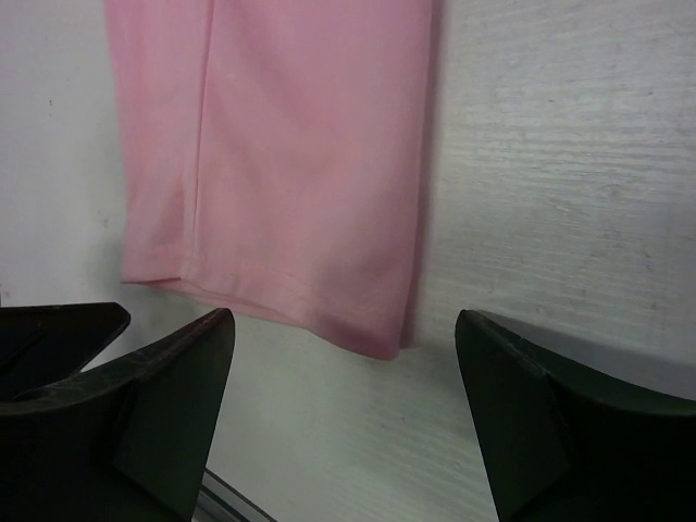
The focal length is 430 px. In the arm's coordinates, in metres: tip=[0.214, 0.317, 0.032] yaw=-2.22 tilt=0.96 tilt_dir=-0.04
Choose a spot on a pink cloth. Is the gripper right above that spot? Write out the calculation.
Pink cloth: at (272, 113)
Where the gripper would land: (375, 302)
Error right in the image ≈ -0.060 m
Error up in the image ≈ 0.080 m
Image right, in the arm's axes = (cos(yaw), sin(yaw)) = (cos(-2.22), sin(-2.22)) = (-0.605, -0.797)
Image up, in the arm's axes = (-sin(yaw), cos(yaw)) = (0.797, -0.605)
Move = error right × image right + error up × image up = -0.060 × (-0.605, -0.797) + 0.080 × (0.797, -0.605) = (0.100, -0.001) m
New position = tip + move = (0.214, 0.317) + (0.100, -0.001) = (0.314, 0.316) m
Length of the move = √(0.100² + (-0.001)²) = 0.100 m
Lined up (within 0.02 m)? 0.100 ≥ 0.02, so no
